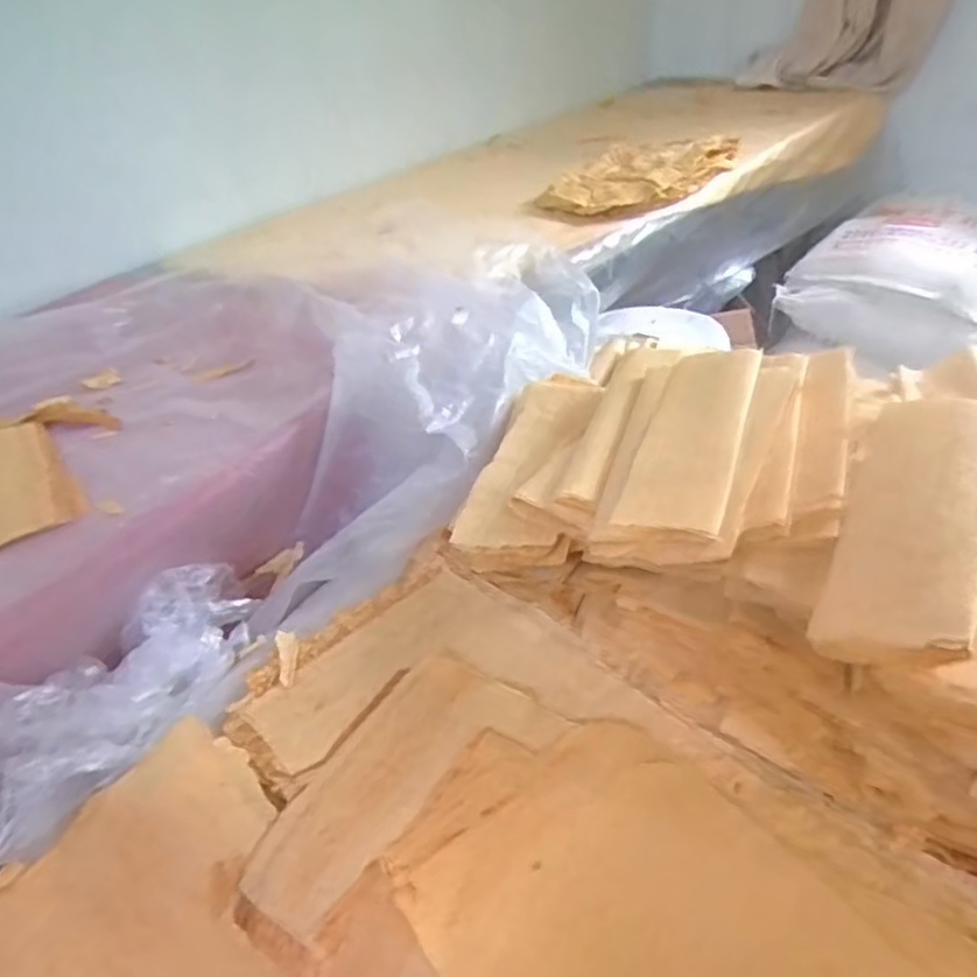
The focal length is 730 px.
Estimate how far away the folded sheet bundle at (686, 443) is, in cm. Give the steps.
Opposite edges: (747, 349), (642, 560)
Physical span ≈ 22.7 cm
Apparent span = √((747 − 642)² + (560 − 349)²) = 236 px
Distance from the camera = focal length × physical span ÷ apparent span = 730 × 22.7 ÷ 236 = 70.2 cm
